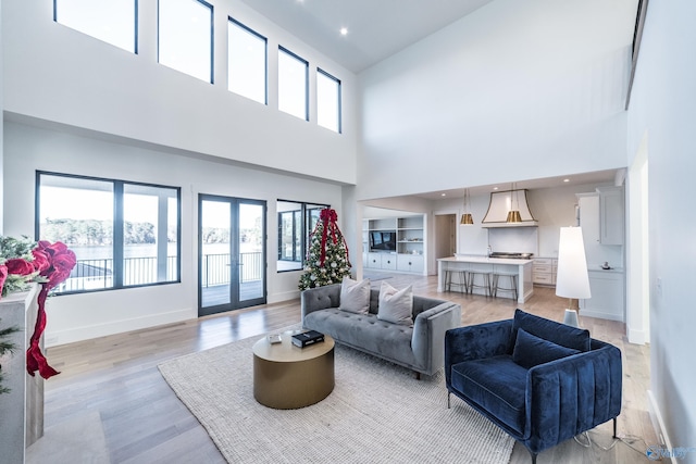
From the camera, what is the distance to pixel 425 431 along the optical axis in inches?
86.6

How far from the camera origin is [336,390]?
110 inches

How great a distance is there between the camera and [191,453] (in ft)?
6.63

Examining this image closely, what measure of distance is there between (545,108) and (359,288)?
4.26 m

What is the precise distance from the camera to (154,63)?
4215 millimetres

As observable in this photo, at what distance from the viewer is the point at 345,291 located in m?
4.22

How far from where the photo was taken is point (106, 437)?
218 centimetres

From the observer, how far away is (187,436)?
2199mm

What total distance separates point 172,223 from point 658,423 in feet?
21.0

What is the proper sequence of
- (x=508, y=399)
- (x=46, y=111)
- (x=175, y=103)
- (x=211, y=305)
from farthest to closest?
(x=211, y=305) → (x=175, y=103) → (x=46, y=111) → (x=508, y=399)

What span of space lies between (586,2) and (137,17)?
6710 millimetres

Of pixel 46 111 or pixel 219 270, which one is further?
pixel 219 270

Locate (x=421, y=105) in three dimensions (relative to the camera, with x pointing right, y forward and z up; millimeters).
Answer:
(1603, 6254, 2754)

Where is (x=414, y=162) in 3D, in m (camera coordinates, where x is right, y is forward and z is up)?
(1.48, 6.35, 1.54)

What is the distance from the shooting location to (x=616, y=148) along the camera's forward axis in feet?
13.6

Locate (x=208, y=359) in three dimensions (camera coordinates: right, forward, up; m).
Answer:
(-1.71, 3.50, -1.55)

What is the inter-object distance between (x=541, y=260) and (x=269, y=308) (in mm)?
7740

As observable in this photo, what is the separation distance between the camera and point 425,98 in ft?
20.3

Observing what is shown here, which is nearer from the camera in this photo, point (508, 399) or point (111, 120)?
point (508, 399)

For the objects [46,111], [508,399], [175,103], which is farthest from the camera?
[175,103]

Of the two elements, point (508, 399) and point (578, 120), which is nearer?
point (508, 399)

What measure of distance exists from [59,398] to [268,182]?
15.2 ft

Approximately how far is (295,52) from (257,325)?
5645 mm
